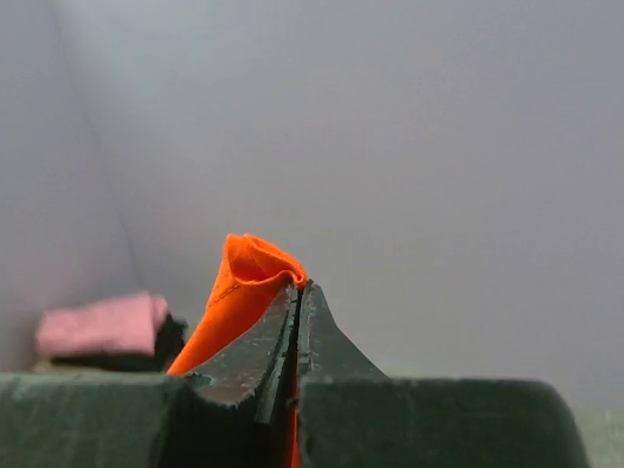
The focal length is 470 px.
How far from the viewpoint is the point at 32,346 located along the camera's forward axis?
96.9cm

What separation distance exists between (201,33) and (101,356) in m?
0.642

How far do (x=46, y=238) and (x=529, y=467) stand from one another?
43.69 inches

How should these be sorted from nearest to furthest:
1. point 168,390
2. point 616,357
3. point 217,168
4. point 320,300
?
point 168,390 → point 320,300 → point 616,357 → point 217,168

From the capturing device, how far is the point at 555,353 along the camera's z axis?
82.7 cm

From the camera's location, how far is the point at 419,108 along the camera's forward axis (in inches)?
29.39

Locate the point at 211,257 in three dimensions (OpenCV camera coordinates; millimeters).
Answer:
(-235, 55, 1090)

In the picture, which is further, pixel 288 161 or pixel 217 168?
pixel 217 168

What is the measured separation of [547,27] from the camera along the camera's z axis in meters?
0.628

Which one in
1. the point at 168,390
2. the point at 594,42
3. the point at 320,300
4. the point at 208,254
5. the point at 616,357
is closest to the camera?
the point at 168,390

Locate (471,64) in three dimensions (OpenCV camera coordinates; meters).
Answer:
(0.238, -0.252, 0.687)

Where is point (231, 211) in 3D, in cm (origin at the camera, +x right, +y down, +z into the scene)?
(-17.3, -4.8, 100.3)

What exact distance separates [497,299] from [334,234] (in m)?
0.324

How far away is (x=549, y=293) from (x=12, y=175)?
1016mm

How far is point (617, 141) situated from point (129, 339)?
90.2 cm

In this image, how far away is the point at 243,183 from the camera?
95.8 centimetres

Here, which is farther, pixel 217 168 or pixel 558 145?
pixel 217 168

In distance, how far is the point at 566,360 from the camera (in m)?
0.824

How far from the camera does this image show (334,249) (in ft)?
3.060

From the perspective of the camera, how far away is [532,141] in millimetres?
696

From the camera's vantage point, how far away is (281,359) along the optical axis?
0.289 ft

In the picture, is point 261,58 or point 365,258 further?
point 365,258

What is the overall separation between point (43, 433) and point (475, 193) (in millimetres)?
794
